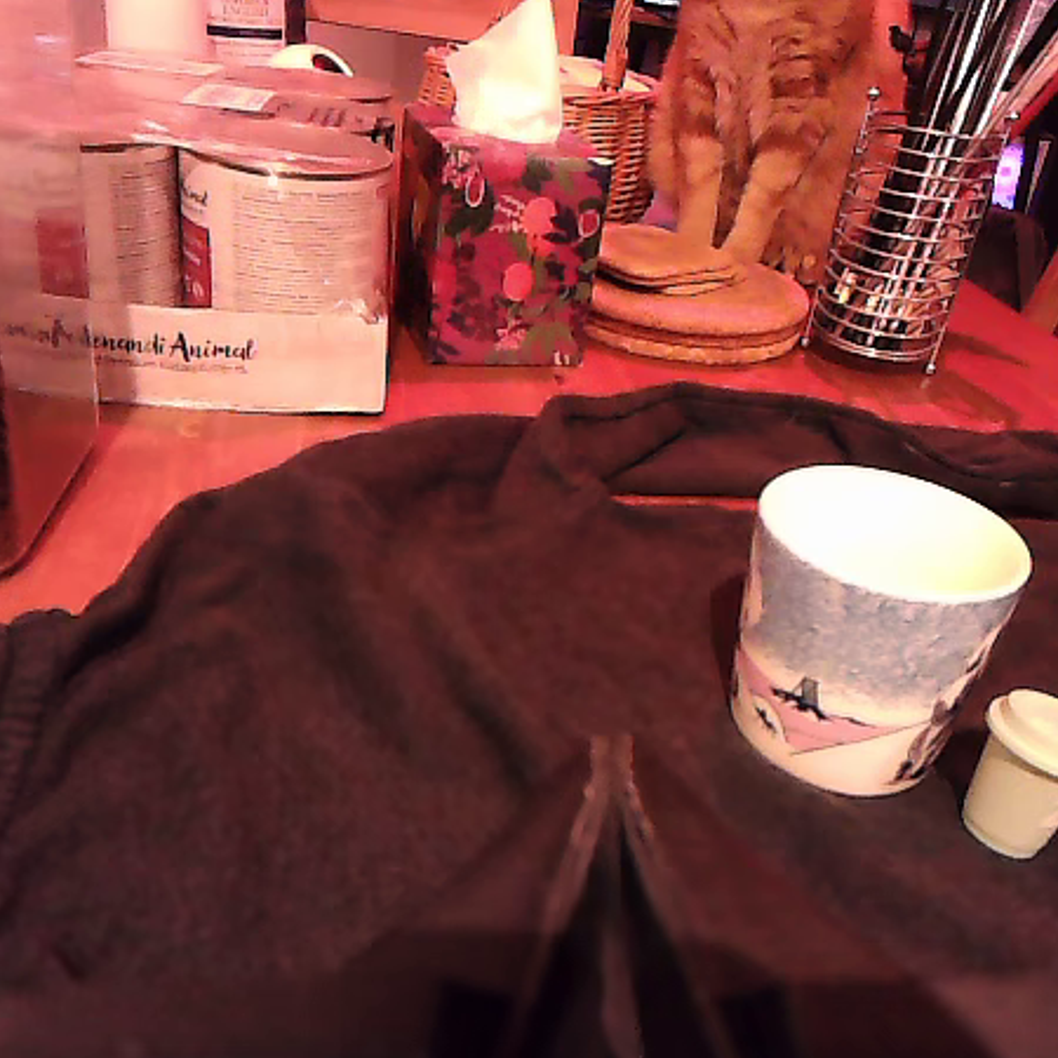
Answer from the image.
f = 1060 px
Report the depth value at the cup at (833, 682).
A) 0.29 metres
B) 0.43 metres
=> A
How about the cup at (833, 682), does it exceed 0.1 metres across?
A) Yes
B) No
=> B
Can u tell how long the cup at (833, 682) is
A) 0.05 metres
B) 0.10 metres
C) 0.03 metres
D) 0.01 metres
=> B
